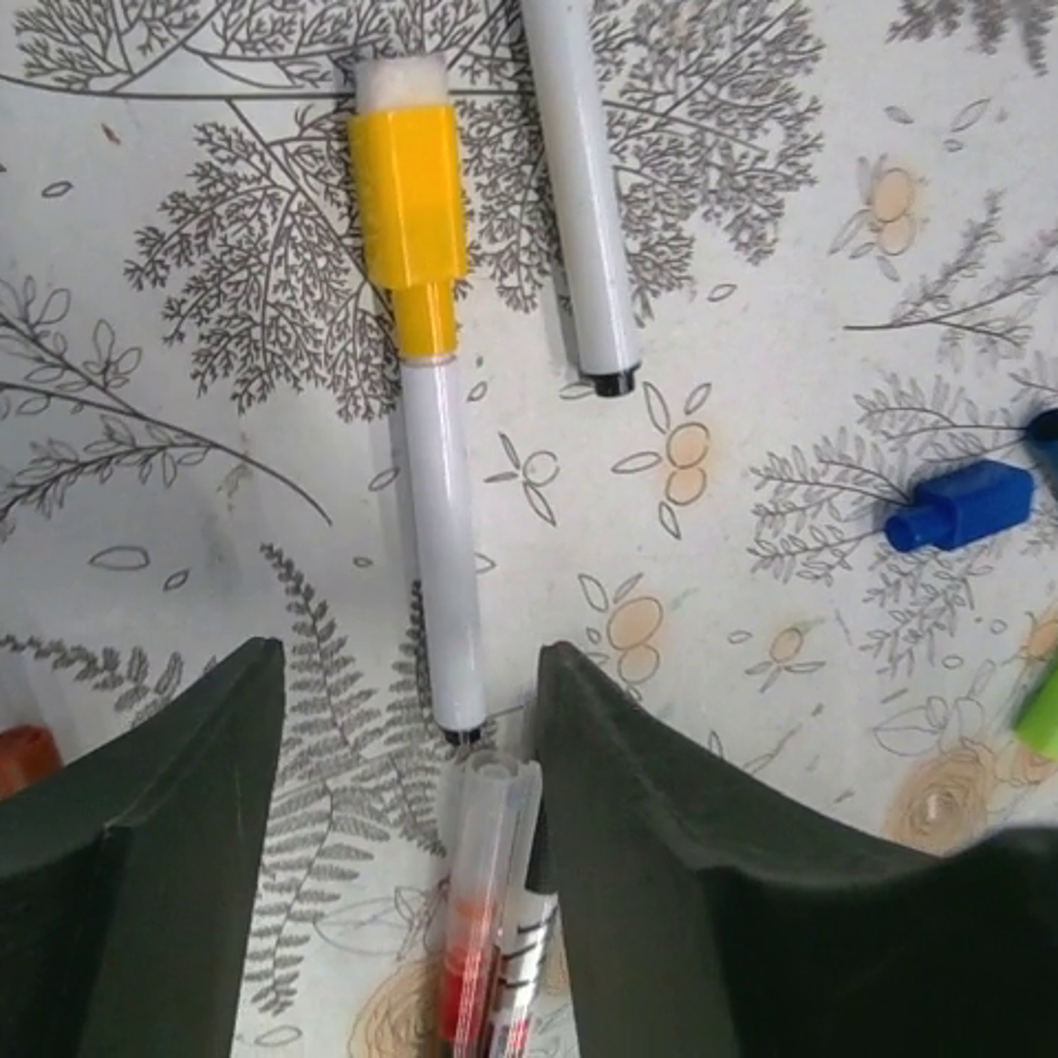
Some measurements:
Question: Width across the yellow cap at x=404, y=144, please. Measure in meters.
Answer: 0.014 m

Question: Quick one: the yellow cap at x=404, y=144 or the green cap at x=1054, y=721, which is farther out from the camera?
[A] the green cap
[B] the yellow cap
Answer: A

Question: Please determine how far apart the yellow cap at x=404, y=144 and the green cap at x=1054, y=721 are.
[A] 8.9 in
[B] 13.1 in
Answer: A

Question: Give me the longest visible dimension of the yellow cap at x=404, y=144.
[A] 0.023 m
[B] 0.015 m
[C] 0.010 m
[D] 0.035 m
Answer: D

